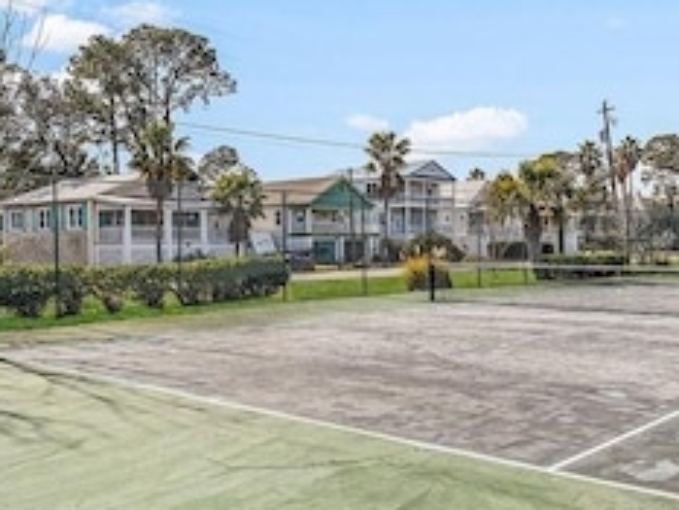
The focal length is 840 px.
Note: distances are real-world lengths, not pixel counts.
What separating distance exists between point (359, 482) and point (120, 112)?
54578 mm

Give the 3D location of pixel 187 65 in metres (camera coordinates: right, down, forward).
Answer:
(-9.71, -12.30, 56.68)

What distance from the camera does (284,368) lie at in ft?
35.6

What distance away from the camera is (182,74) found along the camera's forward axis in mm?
56819

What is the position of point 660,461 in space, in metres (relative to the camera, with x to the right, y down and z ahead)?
(2.34, 1.51, 5.91)

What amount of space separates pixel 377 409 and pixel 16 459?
3.20m

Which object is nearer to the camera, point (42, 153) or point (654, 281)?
point (654, 281)

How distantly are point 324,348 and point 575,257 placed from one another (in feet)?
83.8

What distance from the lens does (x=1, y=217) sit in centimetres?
4926

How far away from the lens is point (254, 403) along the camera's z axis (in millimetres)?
8431

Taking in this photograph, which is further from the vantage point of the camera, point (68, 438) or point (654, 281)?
point (654, 281)

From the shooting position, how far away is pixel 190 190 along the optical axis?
165 feet

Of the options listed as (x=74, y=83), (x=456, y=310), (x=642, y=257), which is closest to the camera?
(x=456, y=310)

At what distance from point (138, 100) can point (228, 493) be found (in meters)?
54.1

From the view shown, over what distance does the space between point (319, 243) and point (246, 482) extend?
54.5m

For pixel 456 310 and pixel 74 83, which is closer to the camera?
pixel 456 310

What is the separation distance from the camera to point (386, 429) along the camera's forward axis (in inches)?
281

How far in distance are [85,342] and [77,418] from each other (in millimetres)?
6499

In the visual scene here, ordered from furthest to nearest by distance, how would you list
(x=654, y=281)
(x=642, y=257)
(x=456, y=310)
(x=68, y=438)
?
(x=642, y=257), (x=654, y=281), (x=456, y=310), (x=68, y=438)

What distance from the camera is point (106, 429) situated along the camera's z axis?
7355 mm

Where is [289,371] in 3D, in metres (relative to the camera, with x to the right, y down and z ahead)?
(-0.59, 1.48, 10.59)

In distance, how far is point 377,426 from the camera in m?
7.25

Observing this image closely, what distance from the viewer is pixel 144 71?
56254 mm
